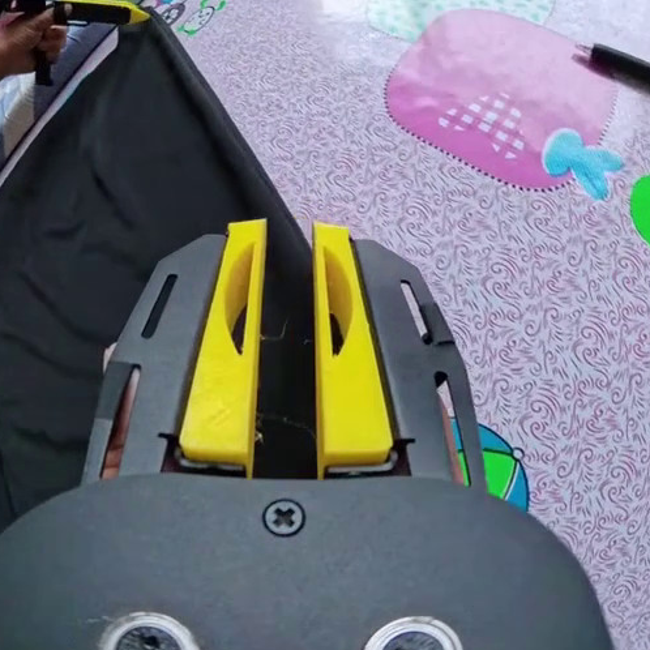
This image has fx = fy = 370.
The spot at pixel x=290, y=313 closer than 0.1 metres to the lens? Return a boolean. False
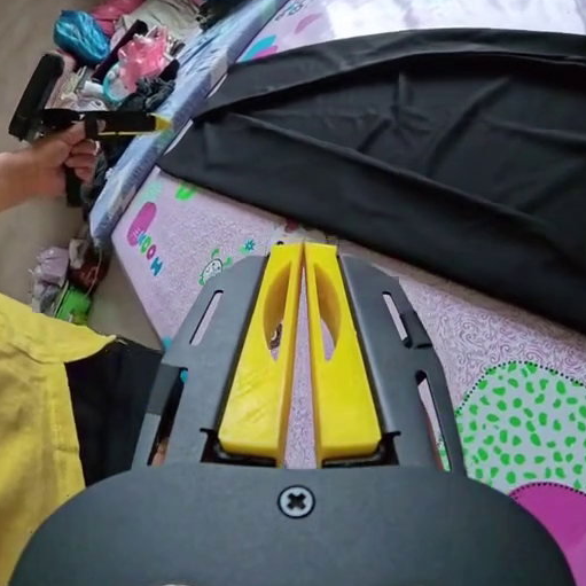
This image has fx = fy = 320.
The spot at pixel x=478, y=94 closer than 0.44 metres to the lens? Return a boolean. True
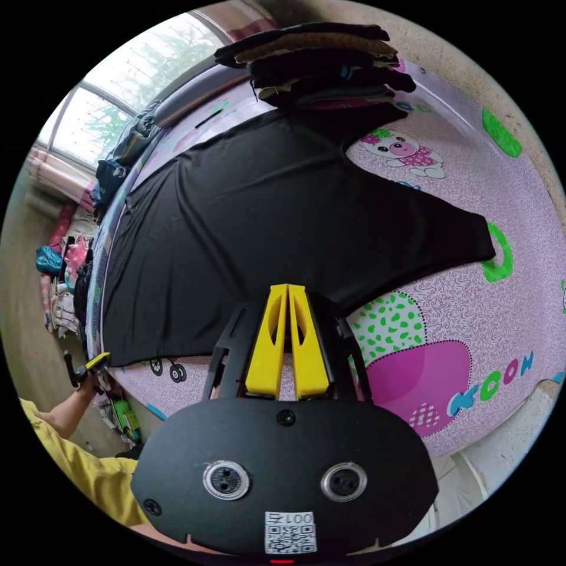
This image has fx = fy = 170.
The spot at pixel x=325, y=417 closer than 0.02 metres to the lens? Return a boolean. False
